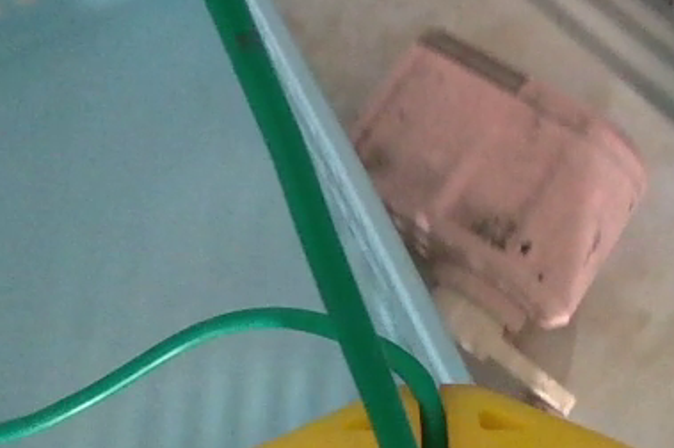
I want to know how far the pink block at pixel x=500, y=180 is from the camera. (in centimetres) Just the number. 20.5
Width across the pink block at pixel x=500, y=180, please. (in centimetres) Just the number. 8.5
